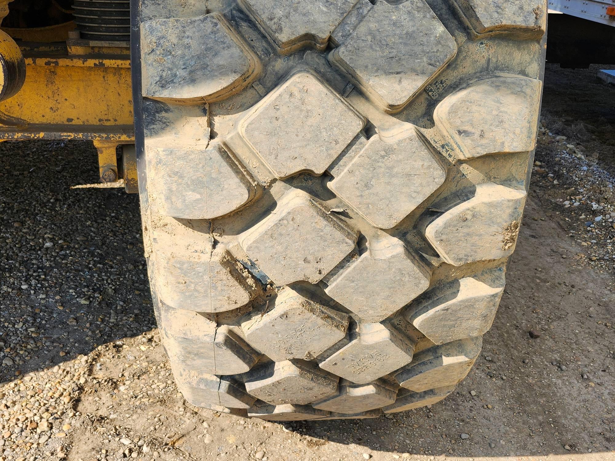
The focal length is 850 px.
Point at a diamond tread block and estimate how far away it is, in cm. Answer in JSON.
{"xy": [300, 126], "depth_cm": 133.9}
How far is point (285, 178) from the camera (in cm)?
138.4
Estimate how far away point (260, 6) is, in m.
1.314
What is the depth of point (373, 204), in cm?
138.6
